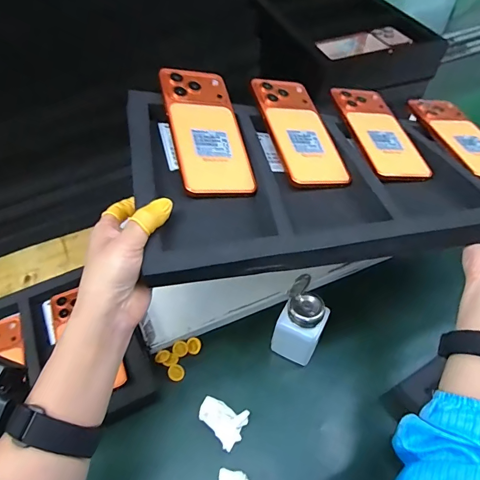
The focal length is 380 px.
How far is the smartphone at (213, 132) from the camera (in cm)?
38.7
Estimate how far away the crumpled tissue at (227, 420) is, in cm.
44.0
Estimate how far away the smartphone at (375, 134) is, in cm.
45.6
